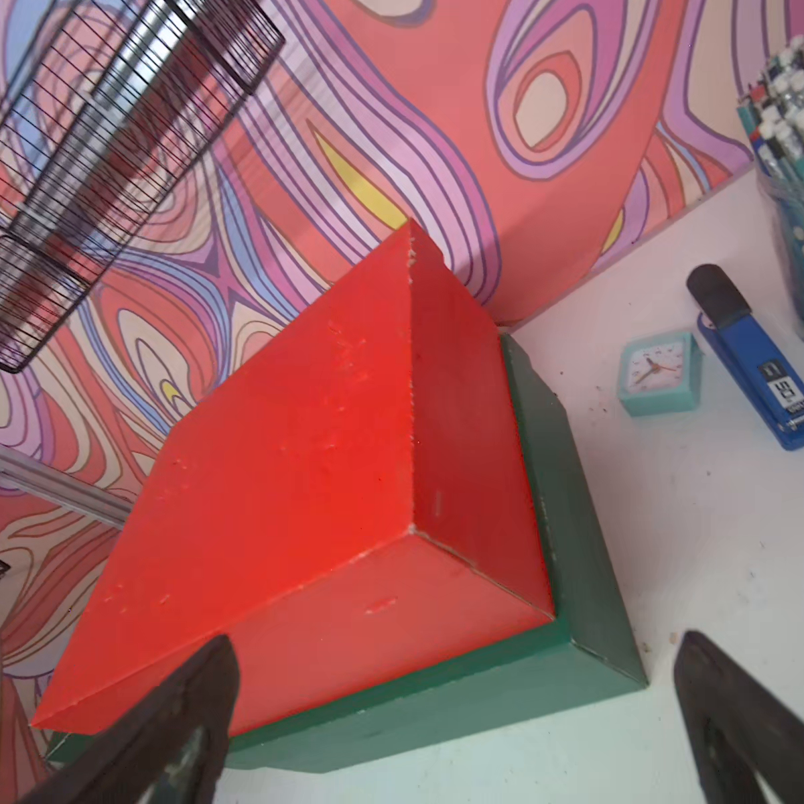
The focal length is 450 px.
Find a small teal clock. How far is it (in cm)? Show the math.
Location: (662, 361)
Edges: (655, 336), (664, 412)
Apparent size = sqrt((664 - 655)**2 + (412 - 336)**2) = 77 px
True size ~ 7.0 cm
Depth = focal length * true size / apparent size = 450 * 7.0 / 77 = 40.9 cm
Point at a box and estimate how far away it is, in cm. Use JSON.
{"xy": [331, 531], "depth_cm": 20.6}
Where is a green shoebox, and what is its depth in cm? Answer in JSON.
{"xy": [572, 662], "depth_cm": 24.8}
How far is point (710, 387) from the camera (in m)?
0.39
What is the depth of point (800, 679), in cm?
25.9
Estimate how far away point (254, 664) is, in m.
0.25
